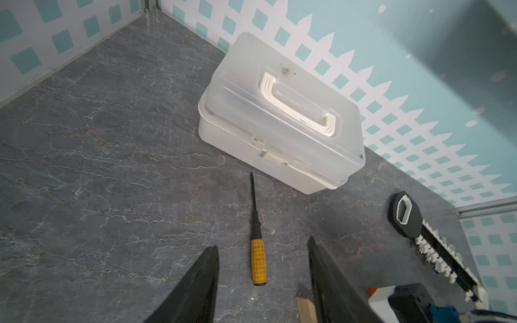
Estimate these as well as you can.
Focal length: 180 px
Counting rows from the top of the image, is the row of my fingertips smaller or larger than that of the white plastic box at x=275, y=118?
Larger
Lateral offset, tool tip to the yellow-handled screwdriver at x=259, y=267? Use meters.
Left 0.002 m
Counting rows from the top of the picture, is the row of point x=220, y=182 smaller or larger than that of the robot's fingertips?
Smaller
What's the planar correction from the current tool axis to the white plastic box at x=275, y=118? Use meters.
Right 0.020 m, up 0.023 m
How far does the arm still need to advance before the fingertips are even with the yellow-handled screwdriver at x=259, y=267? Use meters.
0.098 m
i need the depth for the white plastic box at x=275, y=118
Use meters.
0.240 m
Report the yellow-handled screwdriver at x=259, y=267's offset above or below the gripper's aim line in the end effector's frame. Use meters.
Down 0.155 m
